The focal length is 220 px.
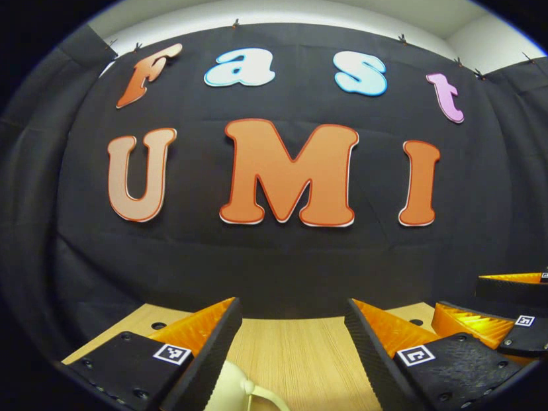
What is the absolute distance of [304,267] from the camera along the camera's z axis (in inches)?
23.95

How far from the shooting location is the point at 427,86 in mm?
524

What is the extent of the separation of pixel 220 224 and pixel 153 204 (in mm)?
220

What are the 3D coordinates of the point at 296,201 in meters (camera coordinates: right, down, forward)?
(0.062, -0.012, 0.575)

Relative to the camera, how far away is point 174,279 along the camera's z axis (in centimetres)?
59.5

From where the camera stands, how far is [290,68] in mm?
535

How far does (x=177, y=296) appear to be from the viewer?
0.608 metres

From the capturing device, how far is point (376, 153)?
564 mm

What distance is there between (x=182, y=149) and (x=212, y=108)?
0.521 ft

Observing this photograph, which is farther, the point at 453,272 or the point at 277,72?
the point at 453,272

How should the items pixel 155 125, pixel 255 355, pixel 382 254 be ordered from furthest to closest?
1. pixel 382 254
2. pixel 155 125
3. pixel 255 355

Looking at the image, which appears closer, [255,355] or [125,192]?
[255,355]

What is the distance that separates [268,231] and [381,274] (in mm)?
425

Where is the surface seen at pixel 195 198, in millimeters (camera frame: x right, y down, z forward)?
(-221, -22, 567)

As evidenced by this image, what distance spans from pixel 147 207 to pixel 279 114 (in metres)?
0.491

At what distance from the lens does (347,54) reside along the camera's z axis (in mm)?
525

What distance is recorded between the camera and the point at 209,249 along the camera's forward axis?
0.587 meters

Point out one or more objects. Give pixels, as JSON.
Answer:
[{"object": "cream suitcase", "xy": [233, 408]}]
